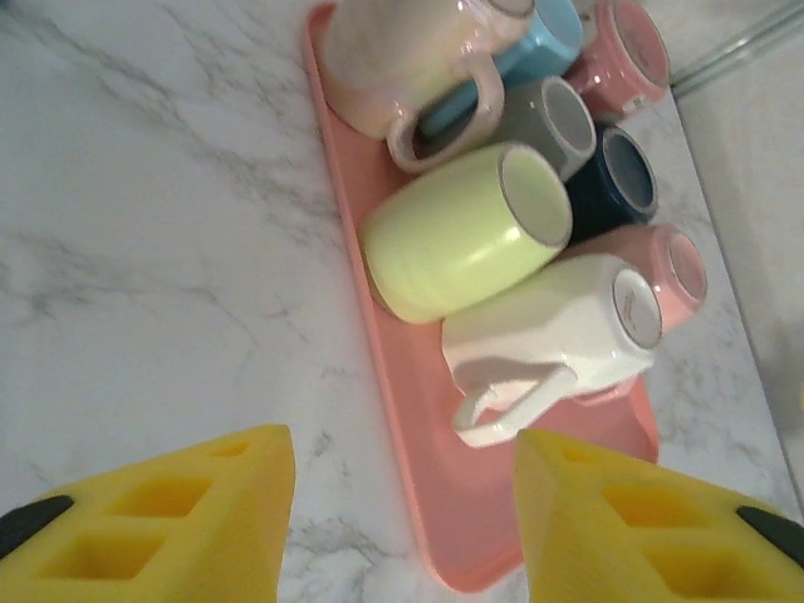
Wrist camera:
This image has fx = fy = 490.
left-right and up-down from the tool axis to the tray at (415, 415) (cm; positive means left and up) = [-0.5, -13.0]
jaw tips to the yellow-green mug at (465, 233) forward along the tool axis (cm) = 15.7
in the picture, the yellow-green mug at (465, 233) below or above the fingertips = above
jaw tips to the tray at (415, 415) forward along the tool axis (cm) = 15.1
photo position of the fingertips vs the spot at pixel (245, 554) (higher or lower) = higher
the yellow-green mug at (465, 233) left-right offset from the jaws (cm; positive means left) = -2.8
